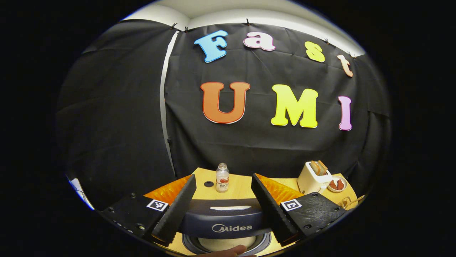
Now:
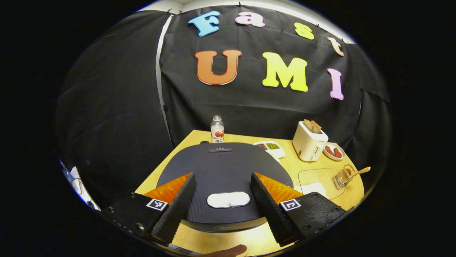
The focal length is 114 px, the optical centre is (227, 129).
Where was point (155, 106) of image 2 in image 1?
[159, 138]
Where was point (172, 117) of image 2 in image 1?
[176, 151]
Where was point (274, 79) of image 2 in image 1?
[284, 117]
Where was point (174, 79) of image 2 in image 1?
[178, 112]
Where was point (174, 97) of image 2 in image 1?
[179, 133]
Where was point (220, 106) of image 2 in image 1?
[226, 146]
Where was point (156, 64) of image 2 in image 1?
[161, 93]
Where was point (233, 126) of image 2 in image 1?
[238, 166]
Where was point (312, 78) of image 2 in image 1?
[322, 111]
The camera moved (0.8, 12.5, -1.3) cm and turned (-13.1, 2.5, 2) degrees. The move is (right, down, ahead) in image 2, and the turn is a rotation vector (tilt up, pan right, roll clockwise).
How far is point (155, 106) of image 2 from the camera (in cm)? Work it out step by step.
Match in image 1: (159, 138)
Lens distortion: too large to triangulate
Estimated depth ≈ 68.7 cm
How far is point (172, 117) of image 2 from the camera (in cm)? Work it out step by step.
Match in image 1: (176, 151)
Lens distortion: too large to triangulate
Estimated depth ≈ 81.2 cm
